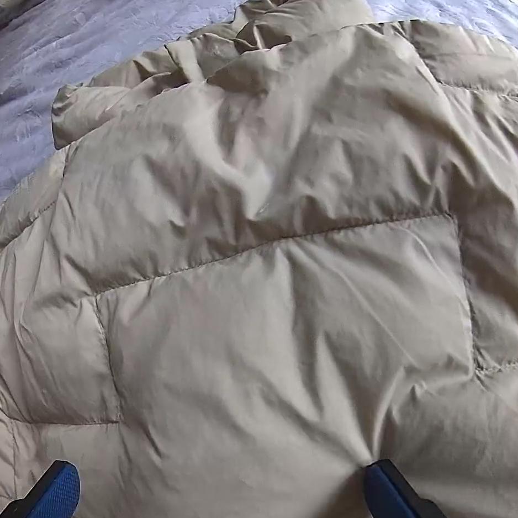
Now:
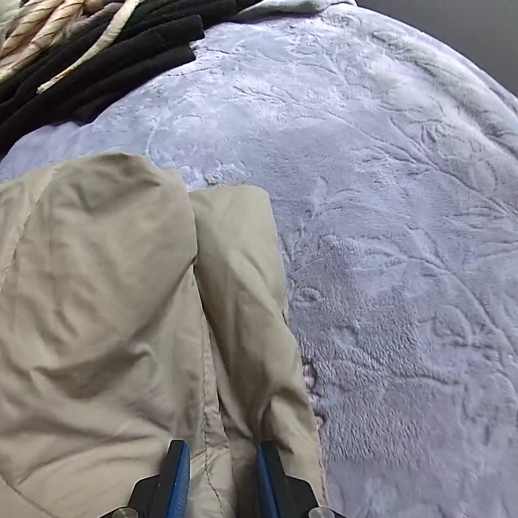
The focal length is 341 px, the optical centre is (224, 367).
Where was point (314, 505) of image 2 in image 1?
on the gripper
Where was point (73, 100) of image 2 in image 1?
out of view
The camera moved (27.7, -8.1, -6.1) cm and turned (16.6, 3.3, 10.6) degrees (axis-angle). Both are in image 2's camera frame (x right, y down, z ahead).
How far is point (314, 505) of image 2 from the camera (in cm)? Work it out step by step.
In image 1: it moves with the camera, so can't triangulate
Depth by eye ≈ 8.2 cm
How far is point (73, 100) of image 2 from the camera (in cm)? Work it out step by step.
In image 1: out of view, so can't triangulate
Depth by eye ≈ 26.2 cm
